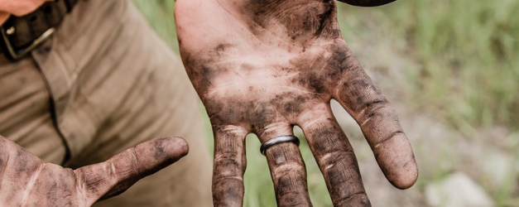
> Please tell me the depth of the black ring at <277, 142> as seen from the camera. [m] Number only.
0.508
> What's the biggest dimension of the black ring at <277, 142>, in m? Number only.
0.022
